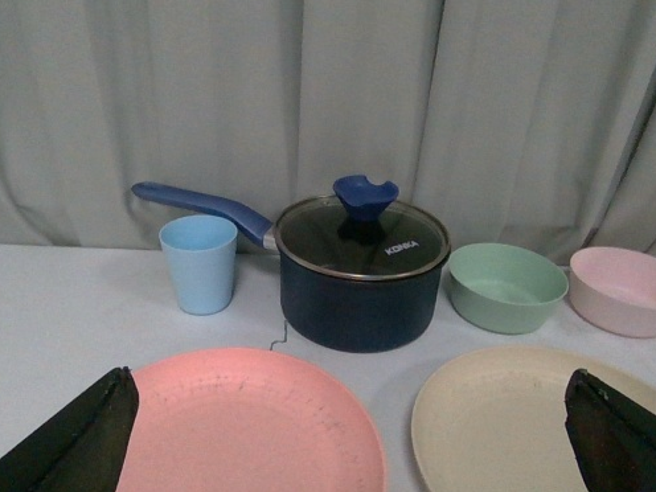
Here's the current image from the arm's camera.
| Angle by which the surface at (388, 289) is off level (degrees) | 82 |
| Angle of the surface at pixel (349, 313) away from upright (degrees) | 6 |
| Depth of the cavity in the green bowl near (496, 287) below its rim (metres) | 0.04 |
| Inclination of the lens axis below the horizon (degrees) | 29 |
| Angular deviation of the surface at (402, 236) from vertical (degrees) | 89 |
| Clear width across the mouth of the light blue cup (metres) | 0.07 |
